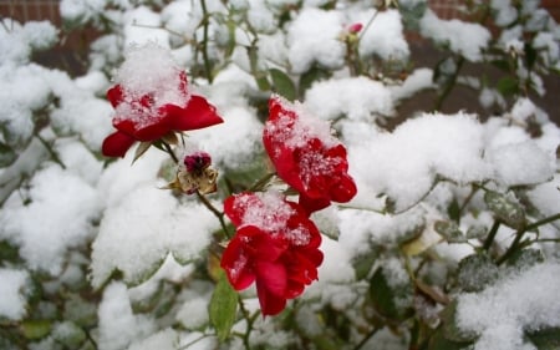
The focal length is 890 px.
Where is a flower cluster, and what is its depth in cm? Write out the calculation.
Pixel: (254, 217)
Edge pixels: (122, 65), (321, 254)
Apparent size = √((321 − 122)² + (254 − 65)²) = 274 px
Physical size ≈ 15.3 cm
Distance from the camera = focal length × physical size ÷ apparent size = 890 × 15.3 ÷ 274 = 49.7 cm
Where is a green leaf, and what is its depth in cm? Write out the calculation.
Pixel: (223, 308)
Edge pixels: (222, 340), (224, 273)
Apparent size = √((224 − 222)² + (340 − 273)²) = 67 px
Physical size ≈ 4.1 cm
Distance from the camera = focal length × physical size ÷ apparent size = 890 × 4.1 ÷ 67 = 54.5 cm
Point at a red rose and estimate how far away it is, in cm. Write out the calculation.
Pixel: (270, 248)
Edge pixels: (253, 193), (285, 305)
Apparent size = √((285 − 253)² + (305 − 193)²) = 116 px
Physical size ≈ 6.3 cm
Distance from the camera = focal length × physical size ÷ apparent size = 890 × 6.3 ÷ 116 = 48.3 cm
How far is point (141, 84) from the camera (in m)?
0.509
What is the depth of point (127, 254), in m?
0.590
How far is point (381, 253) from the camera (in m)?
0.684
